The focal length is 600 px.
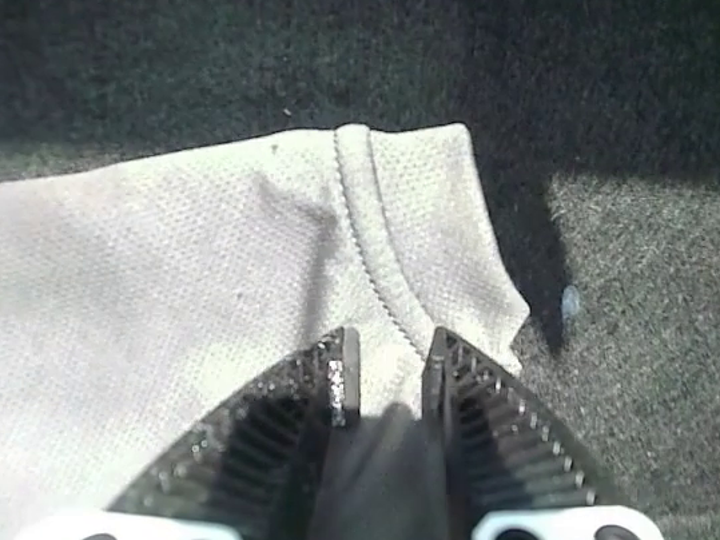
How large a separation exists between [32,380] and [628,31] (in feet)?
0.543

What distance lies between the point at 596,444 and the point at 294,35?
0.131 metres

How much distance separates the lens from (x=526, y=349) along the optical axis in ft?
0.517

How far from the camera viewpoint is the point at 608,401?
0.160 m

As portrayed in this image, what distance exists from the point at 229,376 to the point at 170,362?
0.013 m

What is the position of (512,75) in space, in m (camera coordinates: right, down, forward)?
(0.039, -0.050, 0.154)

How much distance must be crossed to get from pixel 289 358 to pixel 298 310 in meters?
0.017

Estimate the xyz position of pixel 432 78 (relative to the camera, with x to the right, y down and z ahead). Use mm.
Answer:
(18, -49, 153)

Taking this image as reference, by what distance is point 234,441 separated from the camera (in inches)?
3.83

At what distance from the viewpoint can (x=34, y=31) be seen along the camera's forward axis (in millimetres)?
146

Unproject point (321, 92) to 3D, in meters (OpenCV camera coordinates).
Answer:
(-0.010, -0.044, 0.151)

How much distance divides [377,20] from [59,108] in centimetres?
8.0

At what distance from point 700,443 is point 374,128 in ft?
0.392

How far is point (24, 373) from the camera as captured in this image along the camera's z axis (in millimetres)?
133

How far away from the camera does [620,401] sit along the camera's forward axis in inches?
6.29

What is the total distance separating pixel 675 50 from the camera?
0.156m

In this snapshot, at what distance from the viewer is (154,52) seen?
14.8 cm

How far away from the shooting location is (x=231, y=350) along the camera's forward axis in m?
0.135
